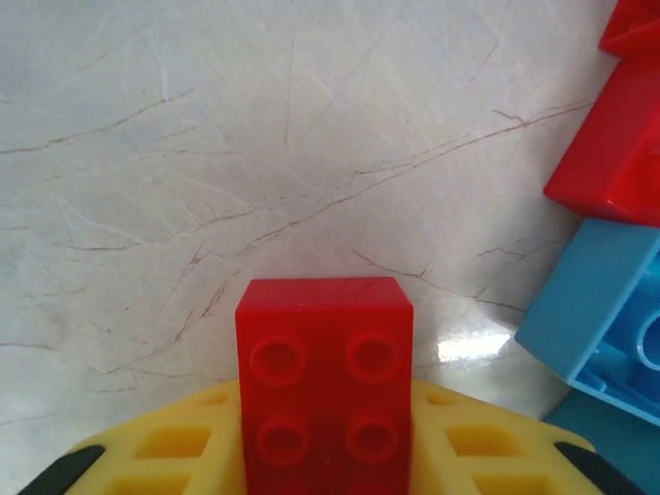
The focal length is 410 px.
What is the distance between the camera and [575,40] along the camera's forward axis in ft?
0.273

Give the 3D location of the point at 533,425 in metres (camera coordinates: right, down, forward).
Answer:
(0.035, 0.030, 0.068)

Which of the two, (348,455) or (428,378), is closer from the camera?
(348,455)

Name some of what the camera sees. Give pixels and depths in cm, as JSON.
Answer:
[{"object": "red lego", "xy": [325, 376], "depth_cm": 7.1}]

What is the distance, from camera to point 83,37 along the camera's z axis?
3.03 inches

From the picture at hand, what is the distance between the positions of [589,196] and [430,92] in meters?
0.036

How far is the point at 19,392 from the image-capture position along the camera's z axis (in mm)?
91

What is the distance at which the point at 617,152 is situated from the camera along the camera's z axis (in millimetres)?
72

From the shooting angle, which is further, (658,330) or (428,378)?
(428,378)

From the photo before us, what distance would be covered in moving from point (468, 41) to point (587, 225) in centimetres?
4.5

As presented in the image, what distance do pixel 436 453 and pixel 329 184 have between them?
5.4 centimetres

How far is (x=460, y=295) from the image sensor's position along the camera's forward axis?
0.093 m

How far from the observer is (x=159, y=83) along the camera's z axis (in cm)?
7.9

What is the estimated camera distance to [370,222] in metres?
0.088

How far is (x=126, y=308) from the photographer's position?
8.8 centimetres

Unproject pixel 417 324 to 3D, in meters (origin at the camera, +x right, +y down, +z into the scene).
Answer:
(0.022, 0.017, 0.094)

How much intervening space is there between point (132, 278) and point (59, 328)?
20mm
